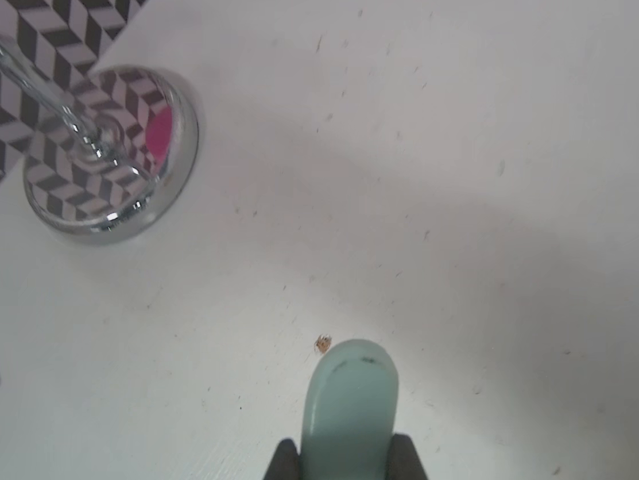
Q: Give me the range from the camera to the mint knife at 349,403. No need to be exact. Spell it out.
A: nine centimetres
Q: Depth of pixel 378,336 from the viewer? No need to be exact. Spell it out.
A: twenty-four centimetres
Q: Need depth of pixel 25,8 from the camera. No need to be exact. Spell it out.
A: thirty-three centimetres
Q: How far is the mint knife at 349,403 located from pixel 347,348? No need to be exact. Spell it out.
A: one centimetre
